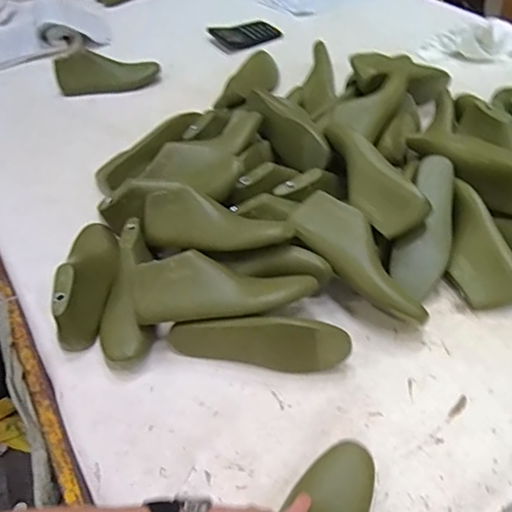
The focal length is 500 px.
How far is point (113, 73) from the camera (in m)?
1.17
